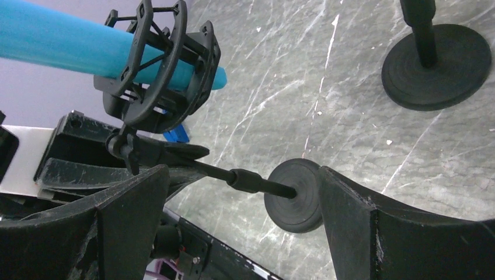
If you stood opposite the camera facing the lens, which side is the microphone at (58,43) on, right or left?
right
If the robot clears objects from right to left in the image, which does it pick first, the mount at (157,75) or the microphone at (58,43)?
the mount
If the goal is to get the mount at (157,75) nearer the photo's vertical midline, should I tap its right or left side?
left
